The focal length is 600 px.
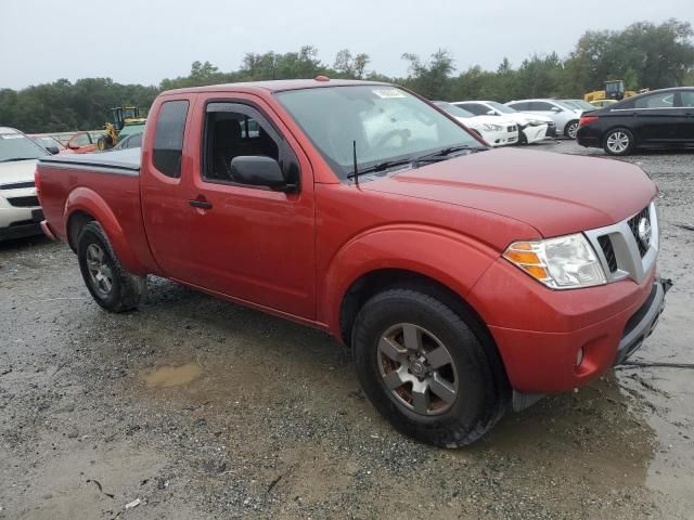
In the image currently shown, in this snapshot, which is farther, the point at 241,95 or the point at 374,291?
the point at 241,95

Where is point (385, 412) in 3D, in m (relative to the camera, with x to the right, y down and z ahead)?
(0.20, 0.80, 3.13)

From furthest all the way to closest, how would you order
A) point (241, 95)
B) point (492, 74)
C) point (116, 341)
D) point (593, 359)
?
point (492, 74) > point (116, 341) > point (241, 95) > point (593, 359)

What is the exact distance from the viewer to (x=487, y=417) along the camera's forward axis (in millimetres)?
2762

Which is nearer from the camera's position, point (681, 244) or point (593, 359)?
point (593, 359)

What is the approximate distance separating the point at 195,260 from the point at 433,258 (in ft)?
6.49

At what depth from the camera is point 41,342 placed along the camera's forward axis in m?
4.77

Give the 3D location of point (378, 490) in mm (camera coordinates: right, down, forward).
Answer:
(145, 1048, 2723)

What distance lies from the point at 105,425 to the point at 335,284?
1.60 metres

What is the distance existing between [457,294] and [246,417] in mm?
1498

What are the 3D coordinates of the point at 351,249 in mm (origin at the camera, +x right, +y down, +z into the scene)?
(25, -52, 3014)

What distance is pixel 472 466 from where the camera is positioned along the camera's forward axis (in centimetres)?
285

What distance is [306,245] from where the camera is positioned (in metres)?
3.28

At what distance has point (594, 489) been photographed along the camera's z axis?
2.63 metres

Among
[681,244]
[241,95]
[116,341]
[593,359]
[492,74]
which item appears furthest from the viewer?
[492,74]

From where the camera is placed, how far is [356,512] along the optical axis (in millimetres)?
2592

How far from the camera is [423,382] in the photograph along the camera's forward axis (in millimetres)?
2938

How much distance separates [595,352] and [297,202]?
5.46 feet

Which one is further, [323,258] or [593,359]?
[323,258]

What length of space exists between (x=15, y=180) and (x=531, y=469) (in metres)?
7.83

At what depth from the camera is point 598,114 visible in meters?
13.0

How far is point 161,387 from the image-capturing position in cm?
388

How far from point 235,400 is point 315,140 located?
64.0 inches
